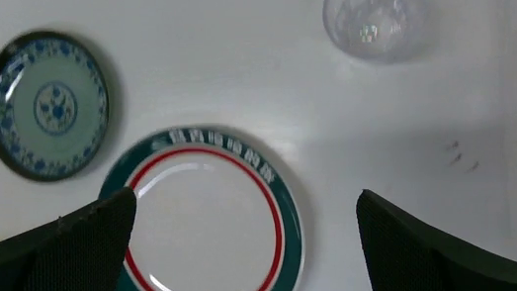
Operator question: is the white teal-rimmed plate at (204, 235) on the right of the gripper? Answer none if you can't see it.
no
